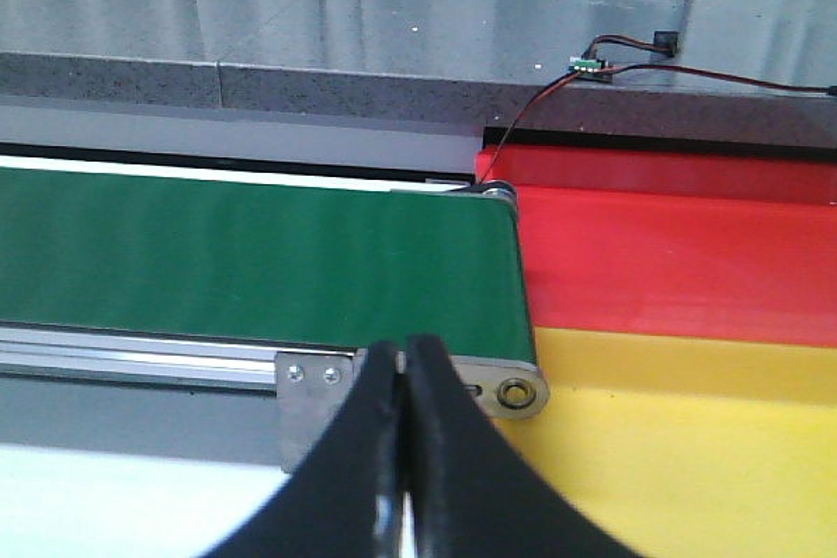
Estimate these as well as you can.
what in-plane offset gets the end effector aligned with the yellow tray at (697, 446) in the wrist cam view
Measure in centimetres. Answer in a sentence. -> That's 14.1 cm to the right and 15.7 cm down.
How far the fingers are from the red tray at (686, 249) in centimetres? Tell me briefly. -> Looks like 44.2 cm.
depth of the yellow tray at (697, 446)
Measure in centimetres. Tell me briefly. -> Roughly 33.8 cm from the viewpoint.
